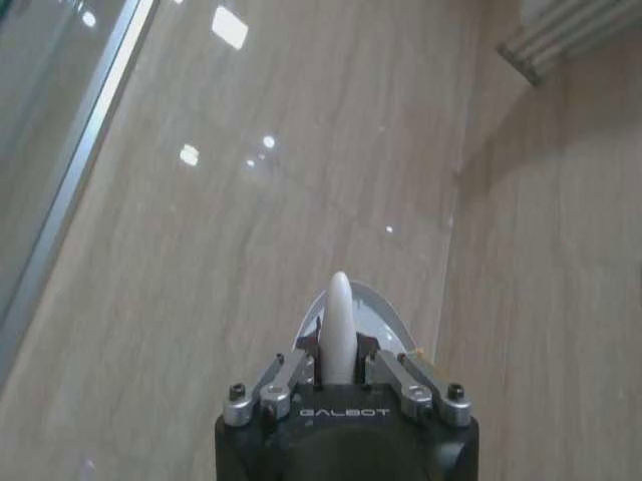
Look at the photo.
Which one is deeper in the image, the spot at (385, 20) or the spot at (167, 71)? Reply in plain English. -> Between the spot at (167, 71) and the spot at (385, 20), the more distant from the lens is the spot at (385, 20).
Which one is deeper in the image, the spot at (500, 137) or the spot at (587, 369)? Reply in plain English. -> Of the spot at (587, 369) and the spot at (500, 137), the camera is farther from the spot at (500, 137).
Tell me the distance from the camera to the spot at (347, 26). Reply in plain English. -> The range from the camera to the spot at (347, 26) is 106cm.
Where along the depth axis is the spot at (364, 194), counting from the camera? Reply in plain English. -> From the lens, the spot at (364, 194) is about 103cm away.
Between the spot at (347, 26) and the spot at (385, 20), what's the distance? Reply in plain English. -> Straight-line distance, the spot at (347, 26) to the spot at (385, 20): 17cm.
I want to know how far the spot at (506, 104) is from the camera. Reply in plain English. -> The range from the camera to the spot at (506, 104) is 116cm.
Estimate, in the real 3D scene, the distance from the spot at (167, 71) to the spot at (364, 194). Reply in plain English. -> Taking depth into account, the spot at (167, 71) and the spot at (364, 194) are 60cm apart.
